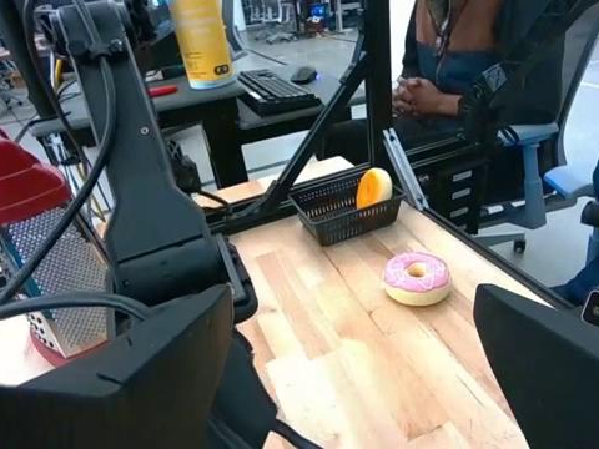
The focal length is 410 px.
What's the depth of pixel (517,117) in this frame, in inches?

About 43.4 in from the camera.

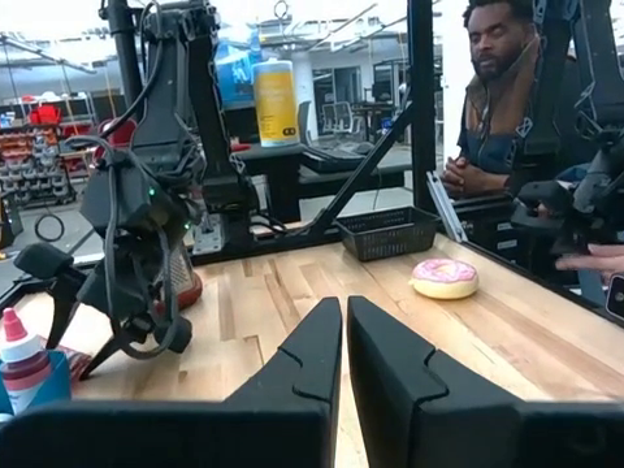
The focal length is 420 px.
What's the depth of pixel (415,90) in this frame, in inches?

About 29.5 in from the camera.

